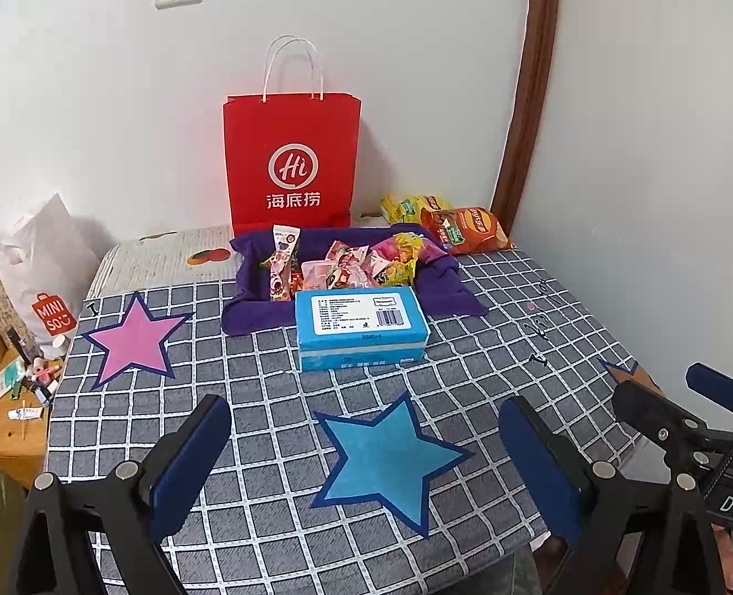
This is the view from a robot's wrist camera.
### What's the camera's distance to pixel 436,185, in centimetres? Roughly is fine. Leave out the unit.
80

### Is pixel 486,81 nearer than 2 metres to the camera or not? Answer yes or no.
yes

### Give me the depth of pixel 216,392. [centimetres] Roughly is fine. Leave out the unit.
36

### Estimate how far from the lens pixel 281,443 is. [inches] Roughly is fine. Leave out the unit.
13

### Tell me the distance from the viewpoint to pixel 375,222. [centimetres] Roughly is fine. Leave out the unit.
73

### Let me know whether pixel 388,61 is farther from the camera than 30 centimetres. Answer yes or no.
yes

